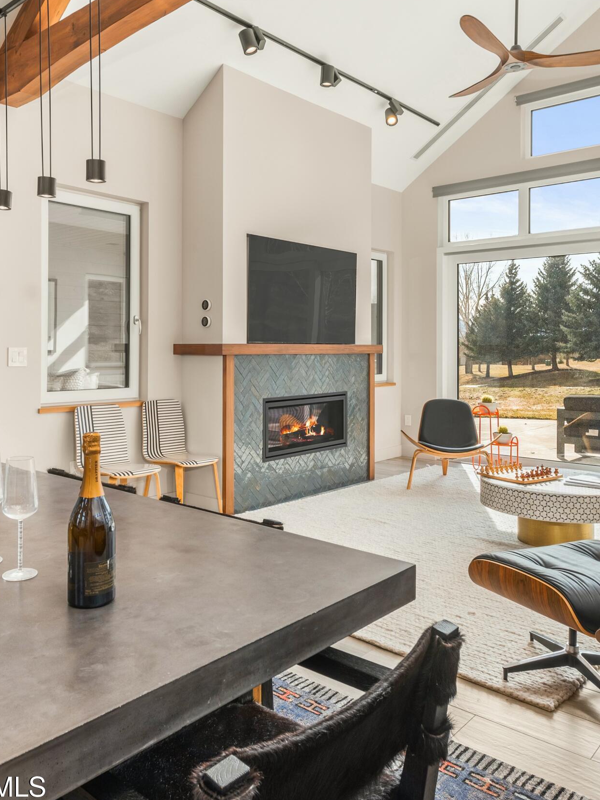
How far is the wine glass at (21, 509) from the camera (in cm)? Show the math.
Opposite edges: (20, 456), (19, 580)
True size ≈ 26.8 cm
Size in pixels = √((20 − 19)² + (580 − 456)²) = 124 px
Focal length ≈ 690 px
Distance = focal length × true size / size in pixels = 690 × 26.8 / 124 = 149.1 cm
